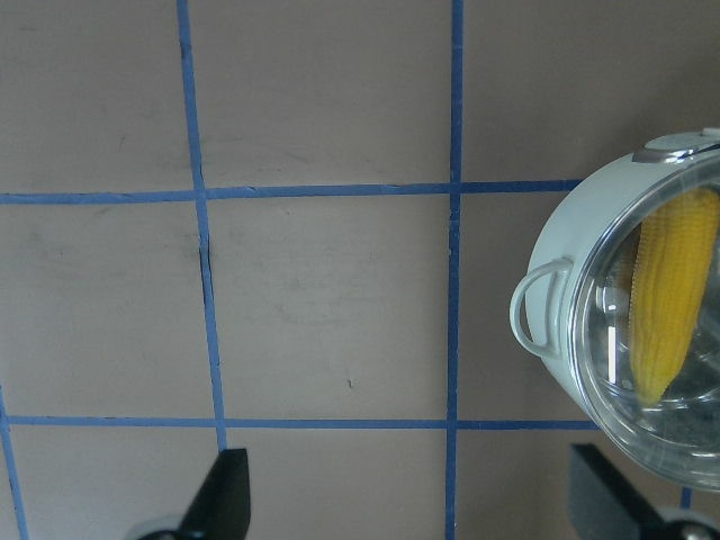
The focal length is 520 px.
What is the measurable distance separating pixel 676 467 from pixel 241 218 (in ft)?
1.378

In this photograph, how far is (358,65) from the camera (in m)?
0.463

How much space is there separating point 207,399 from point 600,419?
1.227ft

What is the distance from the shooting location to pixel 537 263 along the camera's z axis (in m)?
0.446

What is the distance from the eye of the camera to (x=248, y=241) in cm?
50.3

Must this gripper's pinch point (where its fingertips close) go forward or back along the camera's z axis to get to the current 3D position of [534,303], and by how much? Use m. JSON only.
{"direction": "forward", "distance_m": 0.270}

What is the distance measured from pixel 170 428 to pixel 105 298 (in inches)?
5.99

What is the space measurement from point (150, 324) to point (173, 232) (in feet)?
0.328

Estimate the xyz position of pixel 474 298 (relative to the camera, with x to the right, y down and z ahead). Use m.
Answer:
(0.105, 0.028, 0.502)

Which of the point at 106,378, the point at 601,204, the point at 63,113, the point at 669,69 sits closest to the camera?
the point at 601,204

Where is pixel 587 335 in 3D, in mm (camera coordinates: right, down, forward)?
(158, 47, 368)

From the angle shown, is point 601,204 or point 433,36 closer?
point 601,204

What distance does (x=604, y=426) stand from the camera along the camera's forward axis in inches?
15.05

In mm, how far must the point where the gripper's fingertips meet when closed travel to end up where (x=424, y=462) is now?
410

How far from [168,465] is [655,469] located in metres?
0.468

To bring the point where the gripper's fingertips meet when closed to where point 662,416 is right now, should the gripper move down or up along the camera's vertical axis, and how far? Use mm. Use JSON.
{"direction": "down", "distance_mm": 59}

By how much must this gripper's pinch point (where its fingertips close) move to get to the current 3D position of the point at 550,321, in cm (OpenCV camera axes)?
(12.9, -1.9, 23.4)

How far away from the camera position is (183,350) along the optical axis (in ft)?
1.746

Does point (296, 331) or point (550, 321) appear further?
point (296, 331)

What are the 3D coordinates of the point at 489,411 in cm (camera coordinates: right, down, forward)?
(12.6, 14.3, 52.5)

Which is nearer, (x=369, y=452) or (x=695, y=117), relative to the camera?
(x=695, y=117)

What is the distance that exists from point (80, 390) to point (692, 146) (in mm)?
600

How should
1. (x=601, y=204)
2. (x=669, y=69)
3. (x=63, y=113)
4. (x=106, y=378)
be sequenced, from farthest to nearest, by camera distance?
(x=106, y=378) > (x=63, y=113) > (x=669, y=69) > (x=601, y=204)

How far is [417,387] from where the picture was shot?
524mm

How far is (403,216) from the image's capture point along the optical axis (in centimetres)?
48.9

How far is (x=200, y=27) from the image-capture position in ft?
1.524

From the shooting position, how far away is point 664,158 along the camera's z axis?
0.366 m
